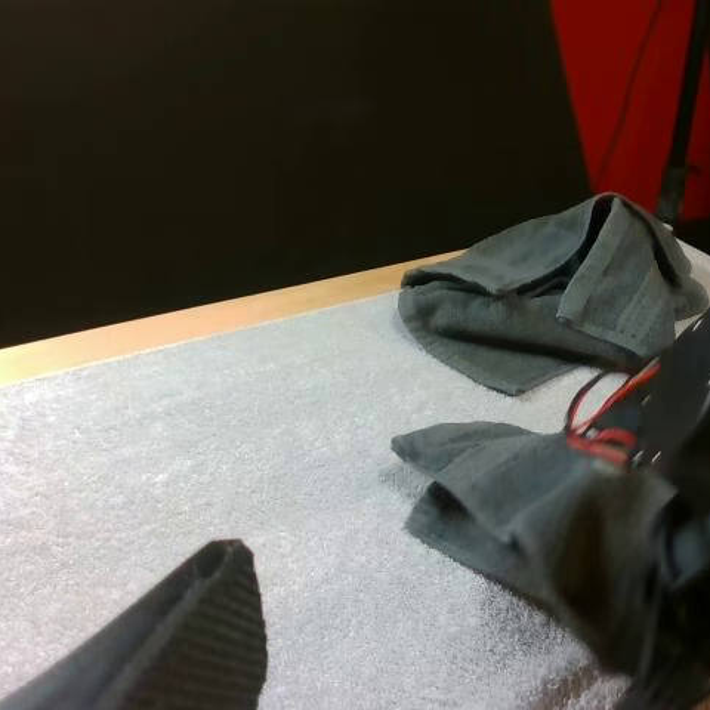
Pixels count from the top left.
**Question:** wondering how long the towel at (587, 284) is
Reply in plain English.
**Answer:** Looks like 9.2 inches.

